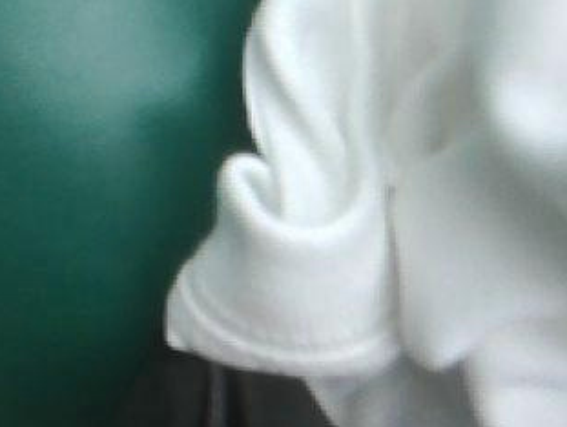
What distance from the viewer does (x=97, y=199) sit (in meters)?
0.105

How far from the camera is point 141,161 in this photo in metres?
0.106

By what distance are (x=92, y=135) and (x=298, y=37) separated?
0.026 metres

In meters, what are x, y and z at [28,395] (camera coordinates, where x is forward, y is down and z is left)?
(0.110, 0.022, 0.031)

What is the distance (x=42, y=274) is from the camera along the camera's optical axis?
10.6cm

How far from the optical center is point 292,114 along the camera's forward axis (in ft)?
0.340

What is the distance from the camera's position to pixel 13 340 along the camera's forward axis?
10.7cm

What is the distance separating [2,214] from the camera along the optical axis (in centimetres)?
10.2

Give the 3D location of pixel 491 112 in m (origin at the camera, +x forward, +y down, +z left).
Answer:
(0.106, -0.012, -0.024)

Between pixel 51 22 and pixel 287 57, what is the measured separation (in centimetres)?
2.6

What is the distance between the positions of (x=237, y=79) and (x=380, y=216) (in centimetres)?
2.3

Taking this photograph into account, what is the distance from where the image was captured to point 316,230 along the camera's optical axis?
0.104 meters

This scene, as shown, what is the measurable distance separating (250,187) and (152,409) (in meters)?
0.027

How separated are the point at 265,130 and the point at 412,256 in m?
0.024

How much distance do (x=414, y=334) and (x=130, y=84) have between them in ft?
0.148

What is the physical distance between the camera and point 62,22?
97 mm

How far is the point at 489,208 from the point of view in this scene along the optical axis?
11.0 centimetres

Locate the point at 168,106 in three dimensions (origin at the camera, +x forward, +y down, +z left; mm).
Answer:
(105, -13, 13)
